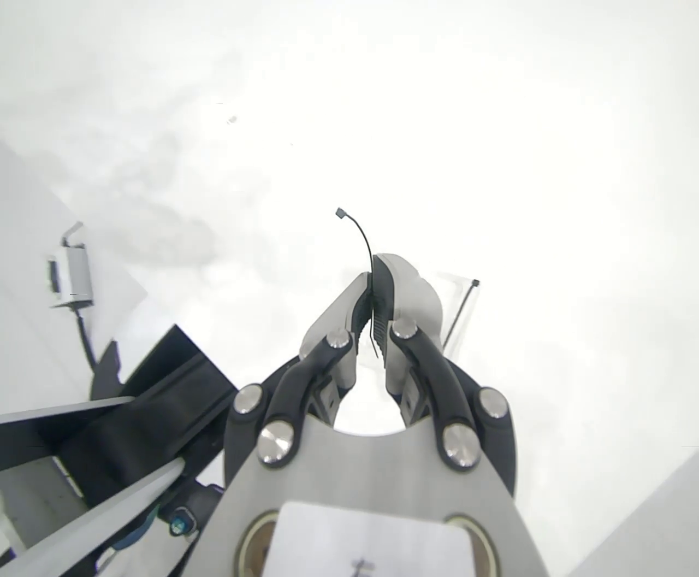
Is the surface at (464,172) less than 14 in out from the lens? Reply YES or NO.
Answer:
YES
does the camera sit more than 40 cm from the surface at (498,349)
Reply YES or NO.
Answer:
NO
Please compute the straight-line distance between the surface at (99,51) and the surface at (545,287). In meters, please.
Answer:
0.575 m
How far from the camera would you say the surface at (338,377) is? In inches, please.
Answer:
3.2 in
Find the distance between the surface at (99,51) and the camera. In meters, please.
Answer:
0.298 m
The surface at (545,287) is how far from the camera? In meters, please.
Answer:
0.214 m
